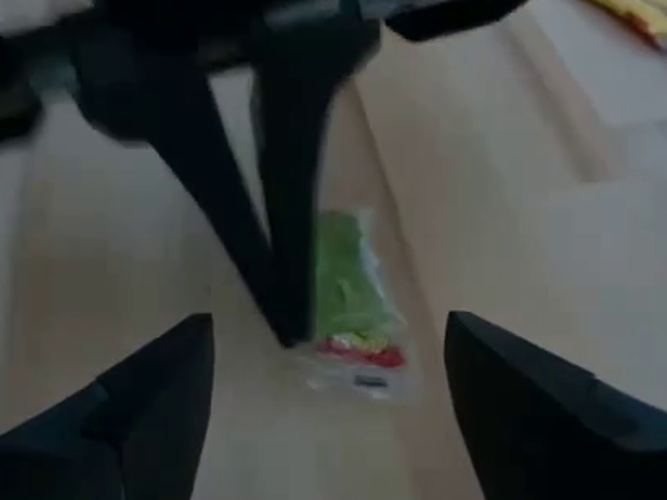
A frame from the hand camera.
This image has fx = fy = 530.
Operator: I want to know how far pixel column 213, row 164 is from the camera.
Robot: 12.4 cm.
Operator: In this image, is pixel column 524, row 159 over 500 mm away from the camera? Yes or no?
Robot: No.
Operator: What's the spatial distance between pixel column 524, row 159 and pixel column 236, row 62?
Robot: 13.1 cm.
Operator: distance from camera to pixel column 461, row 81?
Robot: 23.3 cm.
